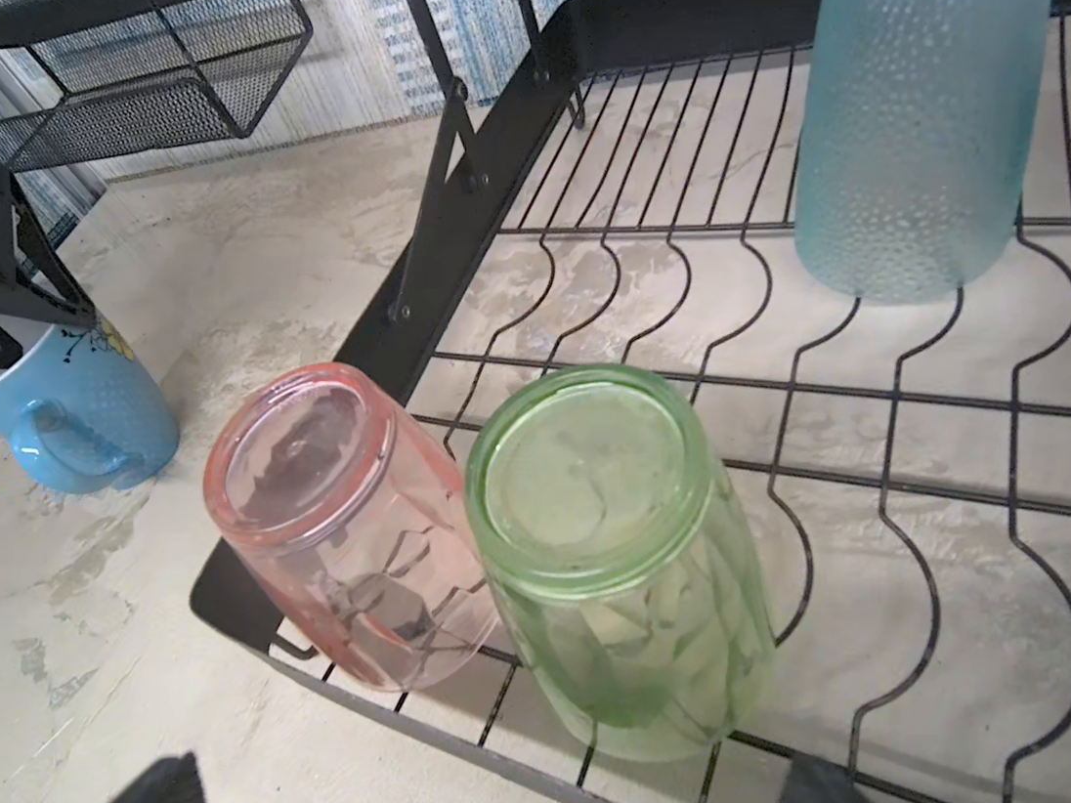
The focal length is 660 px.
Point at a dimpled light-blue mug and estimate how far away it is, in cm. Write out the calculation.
Location: (80, 413)
Edges: (17, 459), (119, 335)
Span in pixels = sqrt((119 - 17)^2 + (459 - 335)^2) = 161 px
True span: about 8.3 cm
Depth = focal length * true span / span in pixels = 660 * 8.3 / 161 = 34.0 cm
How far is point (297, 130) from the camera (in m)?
0.64
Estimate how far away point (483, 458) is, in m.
0.18
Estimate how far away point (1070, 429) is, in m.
0.23
